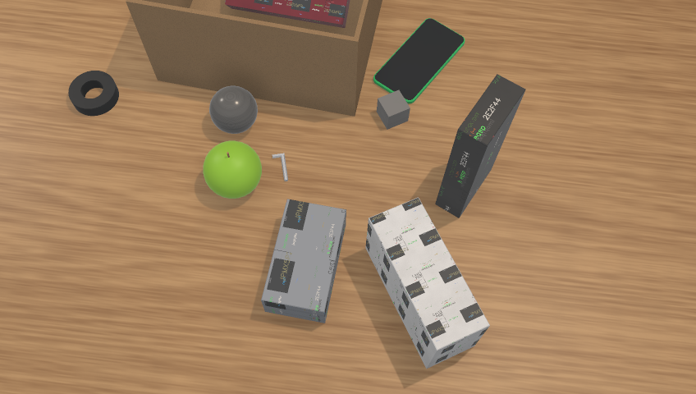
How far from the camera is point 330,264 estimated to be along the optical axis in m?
0.84

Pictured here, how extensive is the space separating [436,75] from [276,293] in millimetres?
420

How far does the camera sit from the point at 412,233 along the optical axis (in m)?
0.81

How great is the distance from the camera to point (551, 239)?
2.990ft

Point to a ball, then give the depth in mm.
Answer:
(233, 109), 921 mm

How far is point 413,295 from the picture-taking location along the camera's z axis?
771 mm

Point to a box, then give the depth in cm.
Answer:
[304,261], 83.9 cm

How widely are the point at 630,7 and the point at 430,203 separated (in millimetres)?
486

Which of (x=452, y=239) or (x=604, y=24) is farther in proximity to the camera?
(x=604, y=24)

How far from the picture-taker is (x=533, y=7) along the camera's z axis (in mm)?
1085

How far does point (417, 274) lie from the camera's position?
0.78 meters

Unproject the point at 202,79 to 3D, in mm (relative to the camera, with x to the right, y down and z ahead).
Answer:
(-211, -171, 986)

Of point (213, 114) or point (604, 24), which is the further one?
point (604, 24)

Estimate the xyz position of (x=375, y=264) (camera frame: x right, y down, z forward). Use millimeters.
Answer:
(36, 88, 882)

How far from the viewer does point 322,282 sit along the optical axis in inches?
32.58

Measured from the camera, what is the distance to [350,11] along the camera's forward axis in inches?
42.23

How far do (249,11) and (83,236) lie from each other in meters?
0.43

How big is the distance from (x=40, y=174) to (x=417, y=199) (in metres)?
0.53

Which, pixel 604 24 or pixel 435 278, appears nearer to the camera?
pixel 435 278
